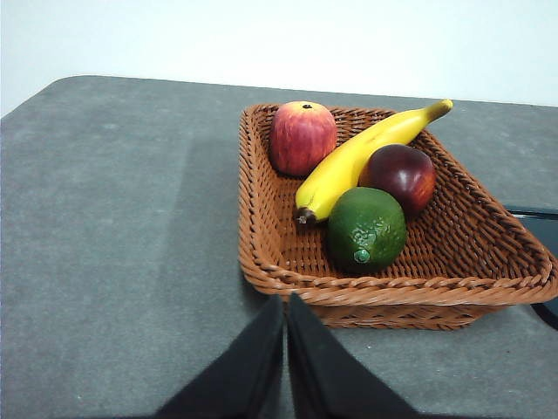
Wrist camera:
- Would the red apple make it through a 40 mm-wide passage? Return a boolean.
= False
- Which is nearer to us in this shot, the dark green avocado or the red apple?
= dark green avocado
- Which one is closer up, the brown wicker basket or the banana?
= brown wicker basket
